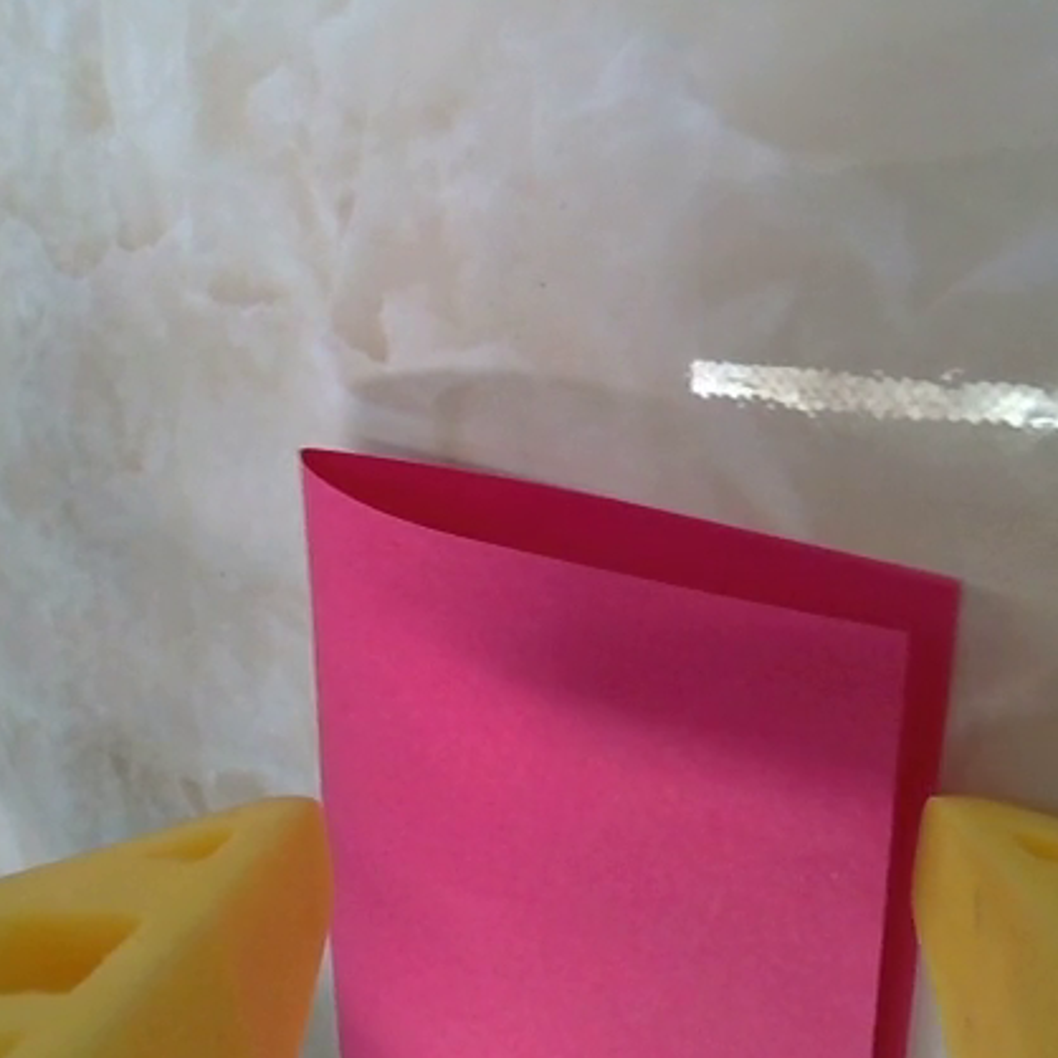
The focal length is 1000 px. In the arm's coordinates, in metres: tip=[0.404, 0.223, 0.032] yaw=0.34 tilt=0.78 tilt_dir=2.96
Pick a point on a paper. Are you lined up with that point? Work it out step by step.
Paper: pixel (603, 788)
Where the gripper would land if it went straight down: (704, 801)
Gap right in the picture ≈ -0.014 m
Gap up in the picture ≈ -0.003 m
Picture right, in the arm's axes = (cos(yaw), sin(yaw)) = (cos(0.34), sin(0.34)) = (0.943, 0.333)
Picture up, in the arm's axes = (-sin(yaw), cos(yaw)) = (-0.333, 0.943)
Move = gap right * picture right + gap up * picture up = -0.014 * (0.943, 0.333) + (-0.003) * (-0.333, 0.943) = (-0.012, -0.007) m
Goal = tip + move = (0.404, 0.223) + (-0.012, -0.007) = (0.392, 0.216) m
Length of the move = sqrt((-0.012)^2 + (-0.007)^2) = 0.014 m
Lined up (within 0.02 m)? 0.014 < 0.02, so yes
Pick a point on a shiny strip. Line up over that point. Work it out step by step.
Shiny strip: pixel (1023, 406)
Where the gripper would land if it went straight down: (704, 801)
Gap right in the picture ≈ 0.028 m
Gap up in the picture ≈ 0.041 m
Picture right, in the arm's axes = (cos(yaw), sin(yaw)) = (cos(0.34), sin(0.34)) = (0.943, 0.333)
Picture up, in the arm's axes = (-sin(yaw), cos(yaw)) = (-0.333, 0.943)
Move = gap right * picture right + gap up * picture up = 0.028 * (0.943, 0.333) + 0.041 * (-0.333, 0.943) = (0.013, 0.048) m
Goal = tip + move = (0.404, 0.223) + (0.013, 0.048) = (0.417, 0.271) m
Length of the move = sqrt(0.013^2 + 0.048^2) = 0.050 m
Lined up before moving (within 0.02 m)? 0.050 >= 0.02, so no
